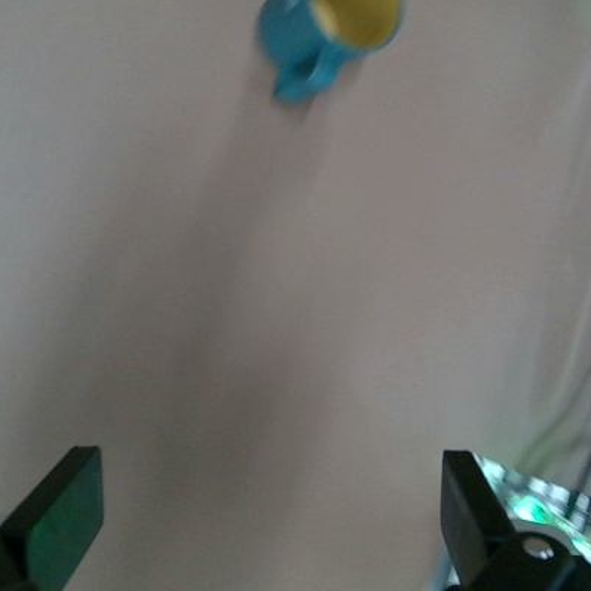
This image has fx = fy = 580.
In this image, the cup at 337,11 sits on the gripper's right.
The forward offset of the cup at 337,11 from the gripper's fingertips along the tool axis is 32 cm.
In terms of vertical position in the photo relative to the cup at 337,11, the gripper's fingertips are further down.
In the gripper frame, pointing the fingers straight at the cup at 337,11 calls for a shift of 3 cm to the right and 22 cm up.
